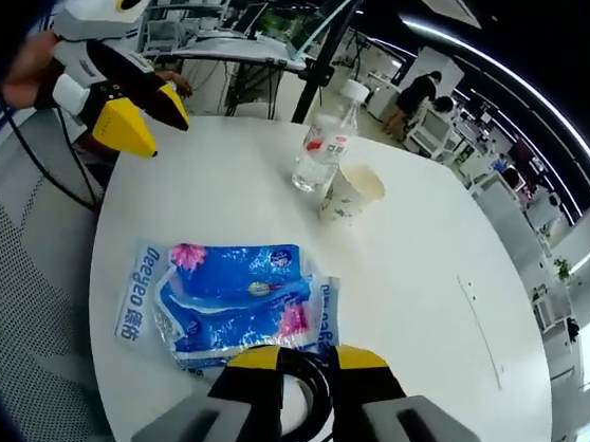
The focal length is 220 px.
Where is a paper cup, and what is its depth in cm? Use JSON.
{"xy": [338, 199], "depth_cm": 26.9}
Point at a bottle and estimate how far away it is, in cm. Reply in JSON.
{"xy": [329, 135], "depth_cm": 25.3}
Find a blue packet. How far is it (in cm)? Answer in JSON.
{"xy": [214, 278], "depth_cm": 19.0}
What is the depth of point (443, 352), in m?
0.26
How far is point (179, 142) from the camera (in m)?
0.30
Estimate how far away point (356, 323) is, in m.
0.24
